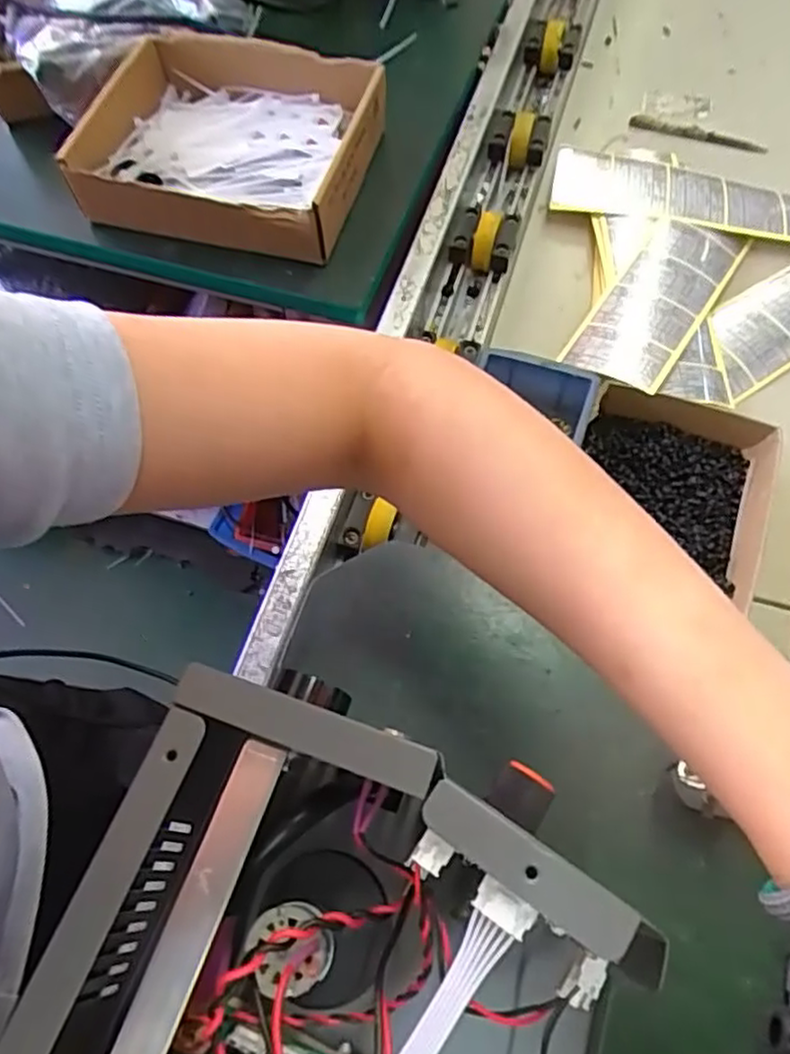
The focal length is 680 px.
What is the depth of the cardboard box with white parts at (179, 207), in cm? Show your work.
Endpoints: (72, 129), (363, 183)
True span ≈ 24.4 cm
Span in the image = √((363 - 72)² + (183 - 129)²) = 296 px
Depth = focal length × true span / span in the image = 680 × 24.4 / 296 = 56.1 cm
